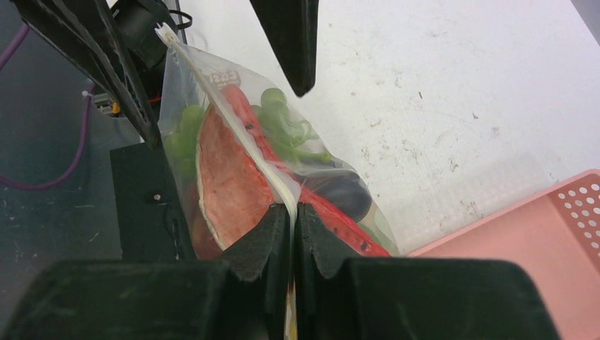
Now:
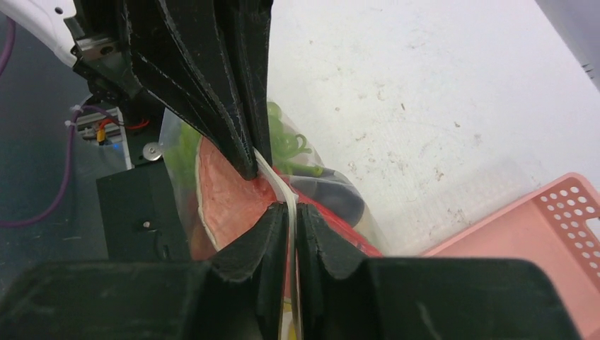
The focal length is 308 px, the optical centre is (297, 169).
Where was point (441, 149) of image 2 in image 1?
[457, 140]
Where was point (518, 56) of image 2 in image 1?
[544, 49]
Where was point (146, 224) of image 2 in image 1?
[157, 197]
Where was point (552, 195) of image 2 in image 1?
[571, 192]
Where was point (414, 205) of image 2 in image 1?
[426, 194]
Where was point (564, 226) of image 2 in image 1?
[581, 224]
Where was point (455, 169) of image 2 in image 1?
[470, 161]
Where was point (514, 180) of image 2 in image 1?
[530, 176]
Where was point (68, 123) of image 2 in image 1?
[85, 93]
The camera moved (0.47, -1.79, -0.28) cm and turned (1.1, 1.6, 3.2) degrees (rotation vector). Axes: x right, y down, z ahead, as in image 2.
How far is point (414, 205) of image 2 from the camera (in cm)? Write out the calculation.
Same point in image 1: (426, 194)
Lens distortion: small
With the camera's turn undone = (426, 194) rotated by (-1.1, -1.6, -3.2) degrees = (418, 193)
Disparity in y = 193 - 205 = -12 px
Pixels from centre = 193 - 169 = 24 px
Depth = (focal length × move down - pixels from centre × move ahead) / disparity = (308 × (-1.79) - 24 × (-0.28)) / (-12) = (-551.32 - (-6.72)) / (-12) = -544.6 / (-12) = 45.4 cm
